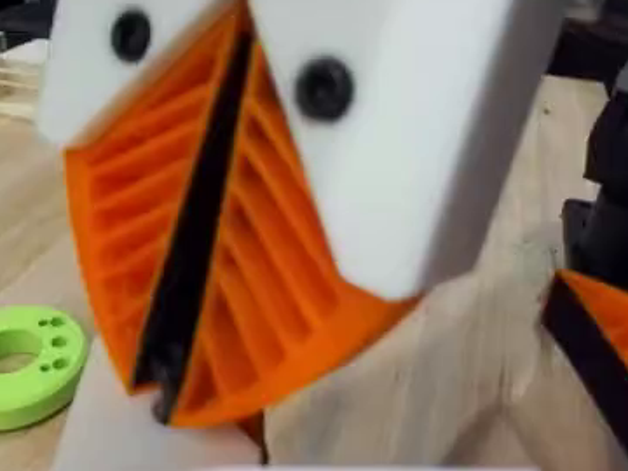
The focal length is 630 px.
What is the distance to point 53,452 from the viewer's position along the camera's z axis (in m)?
0.32

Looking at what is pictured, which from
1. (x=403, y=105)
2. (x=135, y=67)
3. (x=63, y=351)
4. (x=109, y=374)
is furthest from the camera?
(x=63, y=351)

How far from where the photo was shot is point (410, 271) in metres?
0.12

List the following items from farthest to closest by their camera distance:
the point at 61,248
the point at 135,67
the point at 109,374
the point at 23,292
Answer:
the point at 61,248, the point at 23,292, the point at 109,374, the point at 135,67

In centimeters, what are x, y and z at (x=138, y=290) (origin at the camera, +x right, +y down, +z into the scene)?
(-4.4, 1.4, 15.7)

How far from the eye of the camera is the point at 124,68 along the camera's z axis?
14.2 cm

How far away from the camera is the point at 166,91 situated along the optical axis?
0.14 m

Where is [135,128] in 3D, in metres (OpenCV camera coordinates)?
(-0.043, -0.026, 0.150)

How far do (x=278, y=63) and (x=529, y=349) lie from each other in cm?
35.8

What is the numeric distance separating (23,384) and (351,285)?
0.28 m

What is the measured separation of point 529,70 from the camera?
0.12 meters

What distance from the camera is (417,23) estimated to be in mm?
108

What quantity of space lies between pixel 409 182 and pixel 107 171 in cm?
8.0

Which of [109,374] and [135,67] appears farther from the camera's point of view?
[109,374]

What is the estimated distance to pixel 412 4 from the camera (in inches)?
4.26

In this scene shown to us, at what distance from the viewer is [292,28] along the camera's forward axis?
11.9 centimetres

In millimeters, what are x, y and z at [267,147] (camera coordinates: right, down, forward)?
(-10, -19, 135)

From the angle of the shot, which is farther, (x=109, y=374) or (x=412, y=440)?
(x=412, y=440)

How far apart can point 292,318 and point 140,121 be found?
6.0 cm

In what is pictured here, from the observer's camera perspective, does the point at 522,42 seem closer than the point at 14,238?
Yes

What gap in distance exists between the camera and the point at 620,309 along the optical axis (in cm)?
21.0

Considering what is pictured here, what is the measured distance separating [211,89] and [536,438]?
0.31 meters

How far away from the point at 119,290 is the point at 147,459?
0.159 feet
